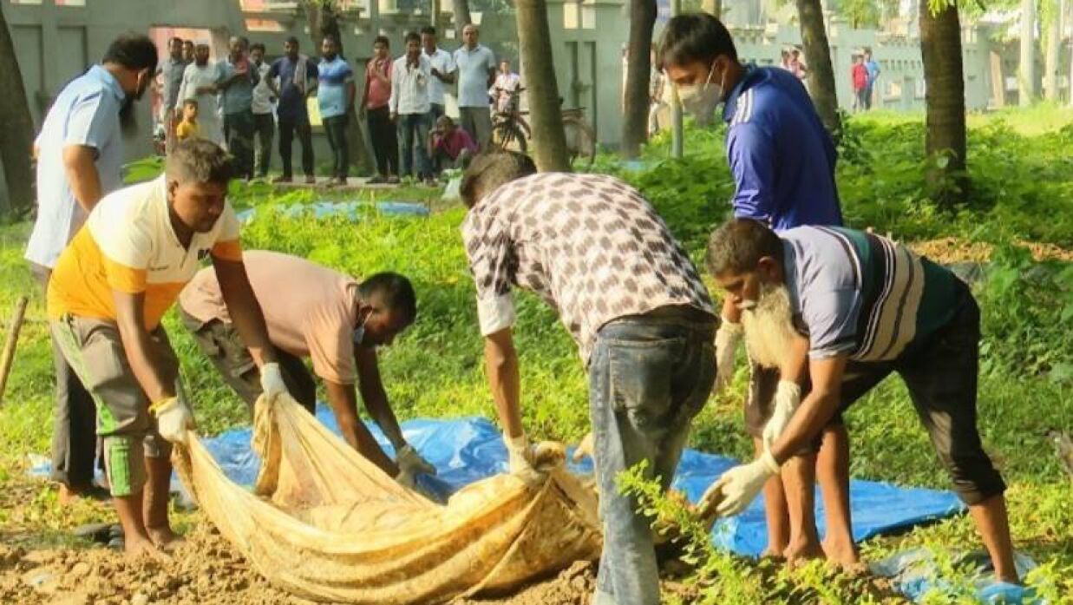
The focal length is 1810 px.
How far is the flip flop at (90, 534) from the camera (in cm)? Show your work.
Edge pixels: (73, 531), (112, 533)
Actual size: about 14.2 cm
Size in the image = sqrt((112 - 73)^2 + (533 - 531)^2) = 39 px
Depth = focal length * actual size / size in the image = 1810 * 14.2 / 39 = 659.0 cm
